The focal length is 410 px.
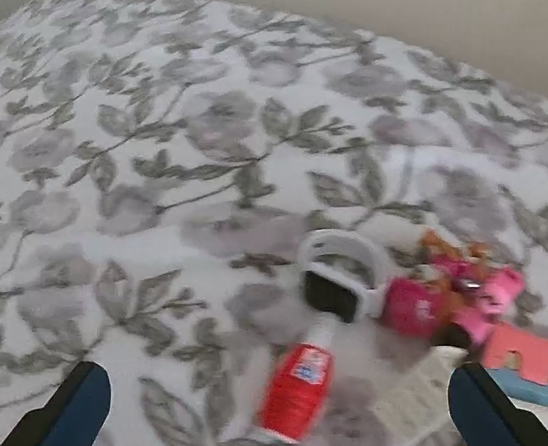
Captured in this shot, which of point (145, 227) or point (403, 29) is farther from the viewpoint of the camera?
point (403, 29)

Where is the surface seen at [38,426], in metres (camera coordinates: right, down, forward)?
(-0.051, 0.043, 0.071)

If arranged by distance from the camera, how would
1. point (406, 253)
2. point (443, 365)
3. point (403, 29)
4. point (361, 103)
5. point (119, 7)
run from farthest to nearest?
point (119, 7), point (403, 29), point (361, 103), point (406, 253), point (443, 365)

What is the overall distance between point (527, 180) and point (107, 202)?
1.099ft

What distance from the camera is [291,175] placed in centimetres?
30.4

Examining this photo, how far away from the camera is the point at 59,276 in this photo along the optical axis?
261 millimetres

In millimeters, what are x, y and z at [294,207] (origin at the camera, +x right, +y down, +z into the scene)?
(14, -11, 288)

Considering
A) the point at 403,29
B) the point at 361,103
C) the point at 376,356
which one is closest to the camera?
the point at 376,356

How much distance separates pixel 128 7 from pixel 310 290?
46.9 cm

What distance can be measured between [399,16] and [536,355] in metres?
0.372

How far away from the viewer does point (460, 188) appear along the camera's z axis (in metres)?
0.292

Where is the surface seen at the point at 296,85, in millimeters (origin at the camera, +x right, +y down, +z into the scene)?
(21, -126, 363)

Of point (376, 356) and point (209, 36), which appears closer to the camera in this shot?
point (376, 356)

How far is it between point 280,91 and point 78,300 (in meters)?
0.242

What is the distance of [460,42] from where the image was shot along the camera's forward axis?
0.393 m

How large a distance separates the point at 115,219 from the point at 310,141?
0.160 meters

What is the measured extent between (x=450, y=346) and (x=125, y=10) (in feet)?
1.759

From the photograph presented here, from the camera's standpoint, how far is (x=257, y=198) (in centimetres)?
29.3

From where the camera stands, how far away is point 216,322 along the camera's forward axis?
9.52 inches

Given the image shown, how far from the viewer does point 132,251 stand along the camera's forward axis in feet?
0.878

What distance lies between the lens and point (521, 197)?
0.935ft

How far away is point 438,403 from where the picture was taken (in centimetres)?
17.4

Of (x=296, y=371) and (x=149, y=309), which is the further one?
(x=149, y=309)
